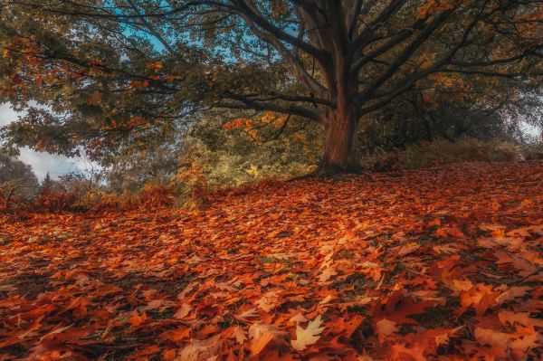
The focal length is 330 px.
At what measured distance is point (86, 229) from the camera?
19.5 ft

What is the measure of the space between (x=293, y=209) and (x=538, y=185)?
446cm

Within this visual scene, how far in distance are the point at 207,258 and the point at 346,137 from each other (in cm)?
680

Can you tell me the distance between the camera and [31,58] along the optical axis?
5809 mm

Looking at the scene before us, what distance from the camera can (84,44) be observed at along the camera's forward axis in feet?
22.6

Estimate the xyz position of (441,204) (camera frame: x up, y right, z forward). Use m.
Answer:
(-0.34, 2.36, 4.58)

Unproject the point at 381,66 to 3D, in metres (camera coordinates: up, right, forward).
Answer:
(4.06, 3.92, 11.72)

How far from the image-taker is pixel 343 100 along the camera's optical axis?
933cm

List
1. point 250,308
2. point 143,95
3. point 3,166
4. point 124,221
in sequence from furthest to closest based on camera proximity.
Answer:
point 3,166
point 143,95
point 124,221
point 250,308

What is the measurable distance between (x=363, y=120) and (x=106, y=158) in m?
9.76

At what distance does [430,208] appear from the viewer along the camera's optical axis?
443 centimetres

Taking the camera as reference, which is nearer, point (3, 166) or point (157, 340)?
point (157, 340)

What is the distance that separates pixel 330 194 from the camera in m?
6.82

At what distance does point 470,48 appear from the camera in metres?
12.5

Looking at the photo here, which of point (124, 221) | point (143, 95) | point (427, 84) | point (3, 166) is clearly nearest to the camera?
point (124, 221)

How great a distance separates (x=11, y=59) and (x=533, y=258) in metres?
7.66

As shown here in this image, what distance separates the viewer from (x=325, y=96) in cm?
985

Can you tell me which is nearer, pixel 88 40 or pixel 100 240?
pixel 100 240

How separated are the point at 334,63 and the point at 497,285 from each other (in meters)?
8.16

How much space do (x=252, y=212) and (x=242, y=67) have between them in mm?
3876

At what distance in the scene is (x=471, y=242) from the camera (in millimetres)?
2633

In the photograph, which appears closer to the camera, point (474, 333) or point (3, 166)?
point (474, 333)

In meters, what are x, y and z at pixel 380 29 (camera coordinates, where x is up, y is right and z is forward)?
(4.09, 2.95, 8.90)
